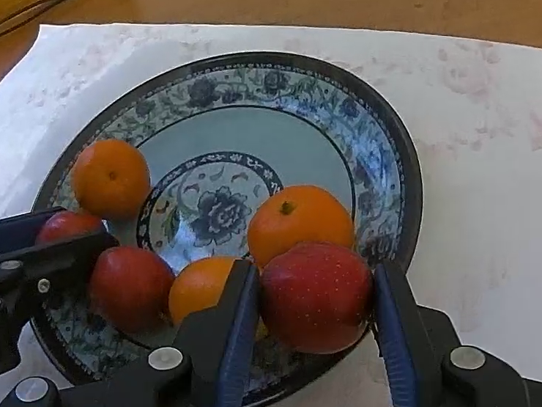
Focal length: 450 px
### If I nudge the red apple seen at [64, 226] away from the red fruit seen at [316, 288], which way does it travel in the photo, left or right?
left

### If this picture were rotated 180 degrees, would the red fruit seen at [316, 288] end up to the right or left of the red apple seen at [64, 226]?
left

